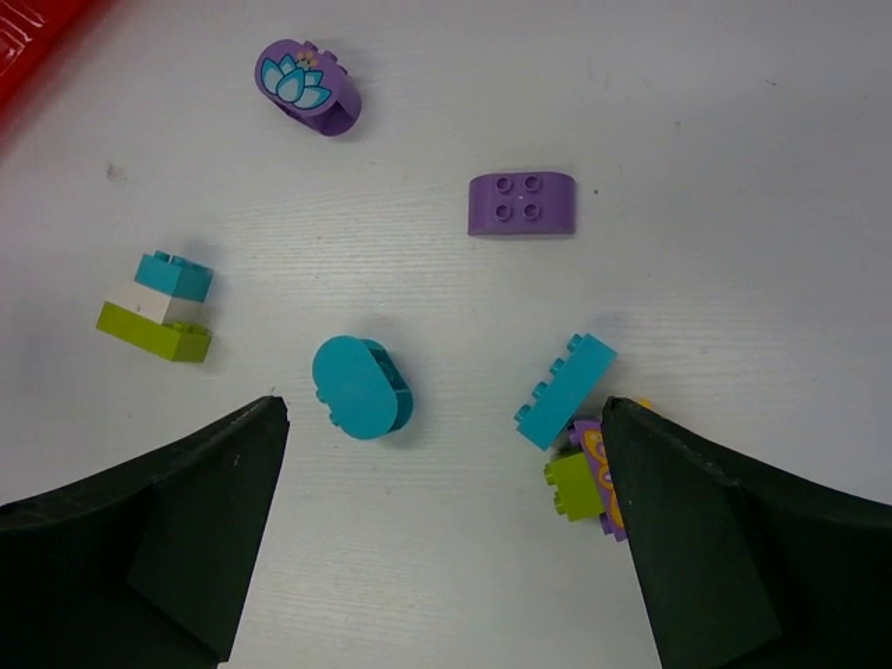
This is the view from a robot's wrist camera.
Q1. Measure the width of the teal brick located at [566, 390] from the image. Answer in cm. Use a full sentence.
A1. The teal brick located at [566, 390] measures 2.0 centimetres across.

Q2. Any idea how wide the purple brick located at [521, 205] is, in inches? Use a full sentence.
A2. The purple brick located at [521, 205] is roughly 1.4 inches across.

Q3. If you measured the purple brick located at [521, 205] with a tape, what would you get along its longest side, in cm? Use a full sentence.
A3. Physically, the purple brick located at [521, 205] is about 6.1 centimetres in length.

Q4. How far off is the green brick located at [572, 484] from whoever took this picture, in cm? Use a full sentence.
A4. The camera is separated from the green brick located at [572, 484] by 28.0 centimetres.

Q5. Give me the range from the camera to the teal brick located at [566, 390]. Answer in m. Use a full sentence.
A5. The distance between the lens and the teal brick located at [566, 390] is 0.284 metres.

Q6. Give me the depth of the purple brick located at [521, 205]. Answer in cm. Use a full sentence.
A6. The distance between the lens and the purple brick located at [521, 205] is 30.9 centimetres.

